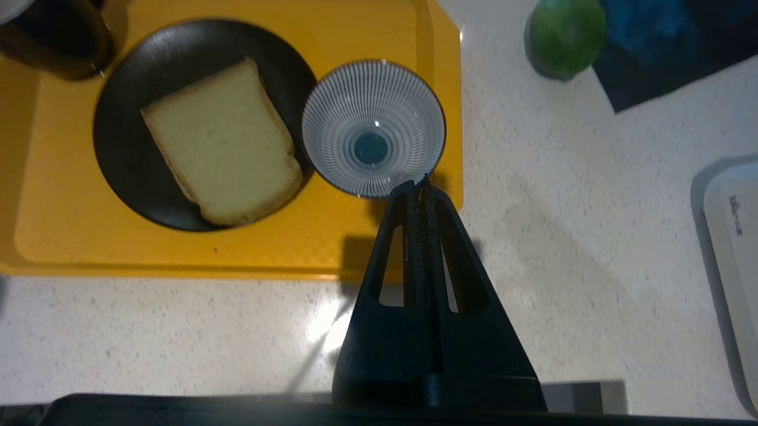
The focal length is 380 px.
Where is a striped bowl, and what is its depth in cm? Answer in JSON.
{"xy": [373, 127], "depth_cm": 35.6}
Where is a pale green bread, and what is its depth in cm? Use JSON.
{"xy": [222, 141], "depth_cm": 33.4}
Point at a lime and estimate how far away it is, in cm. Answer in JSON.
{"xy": [565, 35], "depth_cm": 34.5}
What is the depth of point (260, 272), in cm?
33.1
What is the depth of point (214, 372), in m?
0.327
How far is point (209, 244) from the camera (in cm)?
34.3
